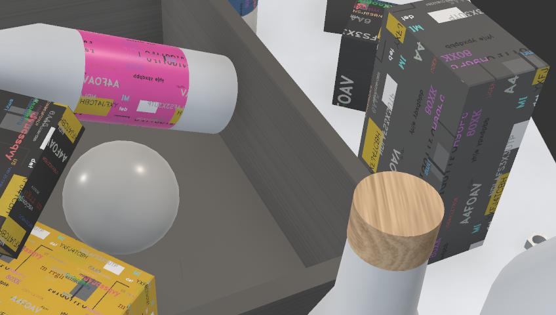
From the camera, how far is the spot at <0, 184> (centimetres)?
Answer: 40.0 centimeters
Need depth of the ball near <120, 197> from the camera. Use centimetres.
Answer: 39.2 centimeters
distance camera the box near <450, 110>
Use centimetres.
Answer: 43.2 centimeters
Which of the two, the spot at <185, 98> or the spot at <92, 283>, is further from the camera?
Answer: the spot at <185, 98>
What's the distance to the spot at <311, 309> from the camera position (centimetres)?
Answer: 36.2 centimeters
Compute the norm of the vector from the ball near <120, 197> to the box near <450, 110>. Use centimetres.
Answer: 19.8 centimeters
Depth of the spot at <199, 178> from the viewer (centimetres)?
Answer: 57.0 centimeters
